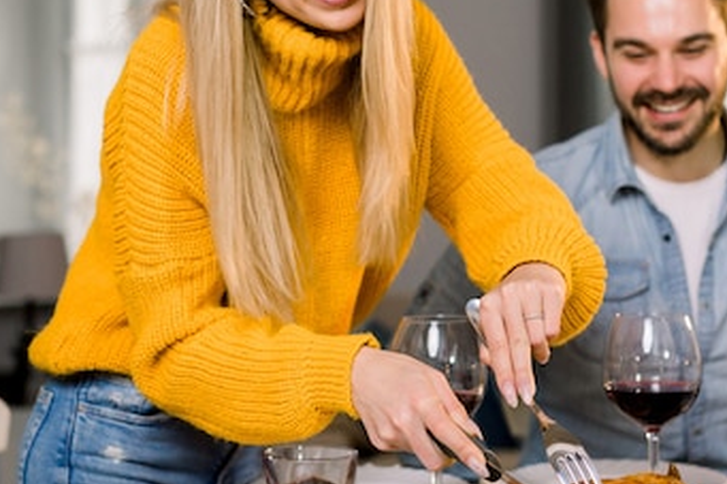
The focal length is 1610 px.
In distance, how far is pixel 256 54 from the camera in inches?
69.2

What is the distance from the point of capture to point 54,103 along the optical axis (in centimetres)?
909

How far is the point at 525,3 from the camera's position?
6.84m

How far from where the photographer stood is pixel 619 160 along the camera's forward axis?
97.8 inches

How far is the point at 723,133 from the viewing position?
2522mm

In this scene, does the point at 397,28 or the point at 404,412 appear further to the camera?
the point at 397,28

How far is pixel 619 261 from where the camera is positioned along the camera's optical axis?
2430mm

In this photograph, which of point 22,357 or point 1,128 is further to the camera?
point 1,128

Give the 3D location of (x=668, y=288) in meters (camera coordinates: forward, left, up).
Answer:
(2.42, -0.45, -0.07)

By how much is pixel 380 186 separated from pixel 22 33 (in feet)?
25.1

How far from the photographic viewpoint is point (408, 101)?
70.8 inches

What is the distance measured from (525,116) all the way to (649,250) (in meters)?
4.46

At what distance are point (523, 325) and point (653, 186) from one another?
94cm

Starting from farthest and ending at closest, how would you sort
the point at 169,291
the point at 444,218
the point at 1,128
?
1. the point at 1,128
2. the point at 444,218
3. the point at 169,291

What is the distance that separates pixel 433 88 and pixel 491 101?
192 inches

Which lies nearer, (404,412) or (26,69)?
(404,412)

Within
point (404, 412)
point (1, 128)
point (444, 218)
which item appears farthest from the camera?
point (1, 128)

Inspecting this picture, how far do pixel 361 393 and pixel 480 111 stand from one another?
0.64 meters

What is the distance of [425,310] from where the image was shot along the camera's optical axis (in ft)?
7.88

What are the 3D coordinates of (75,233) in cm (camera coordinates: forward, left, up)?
(872, 156, 5)

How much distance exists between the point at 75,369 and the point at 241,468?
0.77 feet

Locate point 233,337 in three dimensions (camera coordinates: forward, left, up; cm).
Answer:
(159, 13, -9)

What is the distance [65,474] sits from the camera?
1.79m
